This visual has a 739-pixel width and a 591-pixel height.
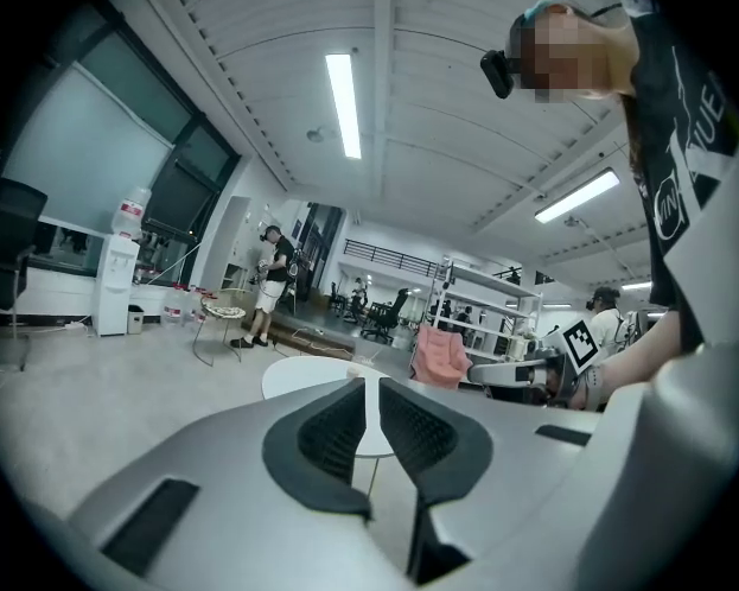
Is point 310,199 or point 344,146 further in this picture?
point 310,199

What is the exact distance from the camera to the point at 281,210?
130.32 inches

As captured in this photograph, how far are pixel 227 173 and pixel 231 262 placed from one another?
1501 mm

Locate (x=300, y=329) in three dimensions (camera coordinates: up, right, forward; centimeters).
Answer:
(-58.1, -117.1, 291.2)

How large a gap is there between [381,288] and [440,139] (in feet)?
14.839

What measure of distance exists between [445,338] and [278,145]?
3953 millimetres

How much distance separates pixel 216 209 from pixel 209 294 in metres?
1.308

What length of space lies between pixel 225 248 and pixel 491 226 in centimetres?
407.6

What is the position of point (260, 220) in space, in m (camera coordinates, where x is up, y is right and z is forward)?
(1.110, -1.620, 2.283)

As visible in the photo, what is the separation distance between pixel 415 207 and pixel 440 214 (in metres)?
0.501

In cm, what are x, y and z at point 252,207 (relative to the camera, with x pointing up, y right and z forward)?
(120.2, -161.0, 202.9)

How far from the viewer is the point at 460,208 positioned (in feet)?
8.951

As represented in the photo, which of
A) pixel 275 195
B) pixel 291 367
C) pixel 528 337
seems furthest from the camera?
pixel 275 195

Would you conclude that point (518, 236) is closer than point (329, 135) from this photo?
No

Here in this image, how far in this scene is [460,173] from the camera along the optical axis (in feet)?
6.464

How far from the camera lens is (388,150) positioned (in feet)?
6.389

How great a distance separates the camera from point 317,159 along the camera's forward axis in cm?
239.0

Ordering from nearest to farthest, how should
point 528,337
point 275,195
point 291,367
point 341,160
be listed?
1. point 291,367
2. point 528,337
3. point 341,160
4. point 275,195

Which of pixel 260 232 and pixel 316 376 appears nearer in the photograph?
pixel 316 376

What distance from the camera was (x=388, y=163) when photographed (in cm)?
220.3

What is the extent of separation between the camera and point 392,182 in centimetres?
260.5

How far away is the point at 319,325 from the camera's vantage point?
3.247m

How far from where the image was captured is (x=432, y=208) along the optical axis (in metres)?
3.014
